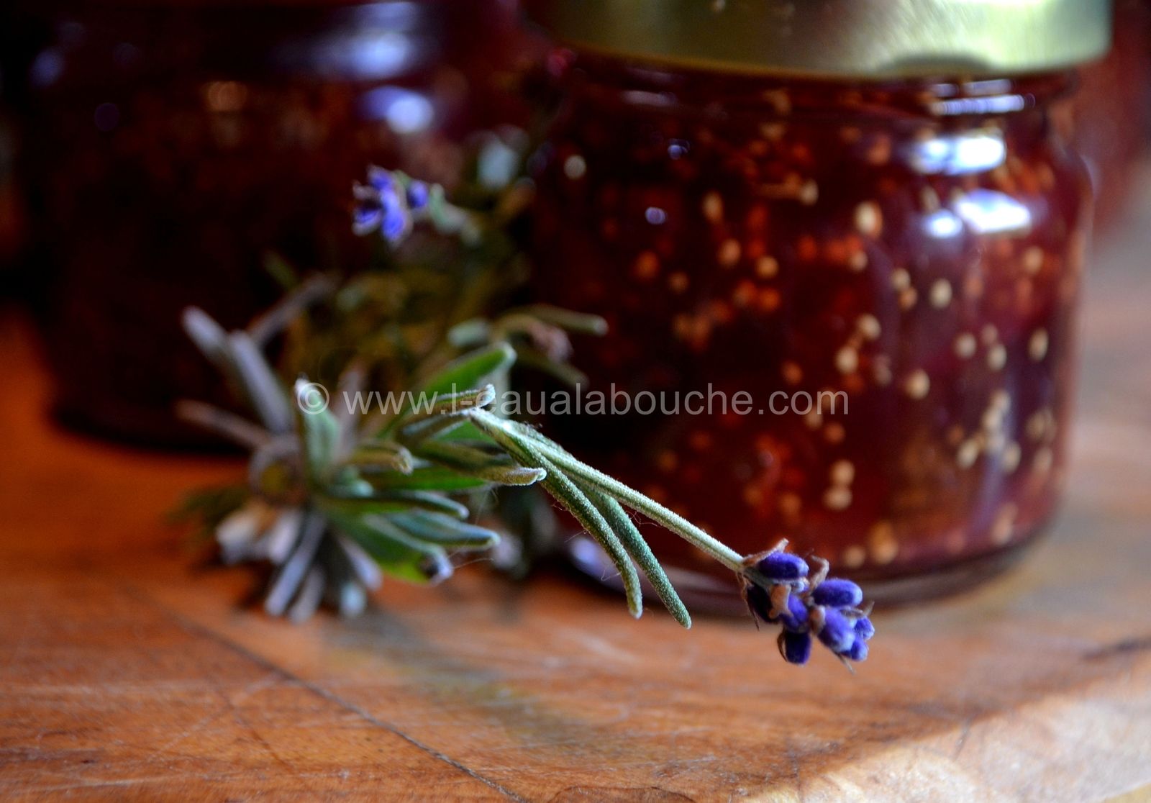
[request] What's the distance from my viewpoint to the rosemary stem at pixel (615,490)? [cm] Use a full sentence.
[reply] The distance between the lens and the rosemary stem at pixel (615,490) is 23.8 cm.
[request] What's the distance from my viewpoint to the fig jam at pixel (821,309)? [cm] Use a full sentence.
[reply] The distance between the lens and the fig jam at pixel (821,309) is 27.4 cm.
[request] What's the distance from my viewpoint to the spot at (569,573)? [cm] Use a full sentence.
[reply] The distance between the lens and the spot at (569,573) is 31.9 cm.
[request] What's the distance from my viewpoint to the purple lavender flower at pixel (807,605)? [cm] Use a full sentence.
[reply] The distance between the lens and the purple lavender flower at pixel (807,605) is 23.7 cm.
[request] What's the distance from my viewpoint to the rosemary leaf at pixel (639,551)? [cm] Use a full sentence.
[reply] The distance between the lens and the rosemary leaf at pixel (639,551) is 23.9 cm.
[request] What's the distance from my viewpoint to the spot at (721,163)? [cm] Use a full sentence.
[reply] The distance between the lens and the spot at (721,163) is 27.6 cm.
